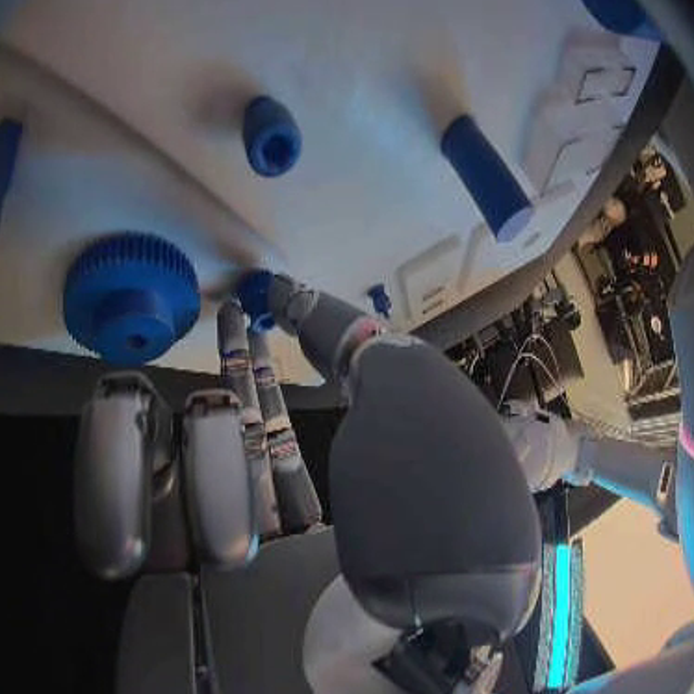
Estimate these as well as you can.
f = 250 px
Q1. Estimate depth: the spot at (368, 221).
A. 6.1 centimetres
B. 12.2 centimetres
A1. B.

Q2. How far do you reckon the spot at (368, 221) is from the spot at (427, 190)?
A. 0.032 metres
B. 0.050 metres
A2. A.

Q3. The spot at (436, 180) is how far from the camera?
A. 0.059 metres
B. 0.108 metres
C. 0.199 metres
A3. B.

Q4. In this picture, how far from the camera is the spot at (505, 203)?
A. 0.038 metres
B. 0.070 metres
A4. B.

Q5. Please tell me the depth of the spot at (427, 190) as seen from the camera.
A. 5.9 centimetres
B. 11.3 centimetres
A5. B.

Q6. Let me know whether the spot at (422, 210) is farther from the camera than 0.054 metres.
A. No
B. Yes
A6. B.

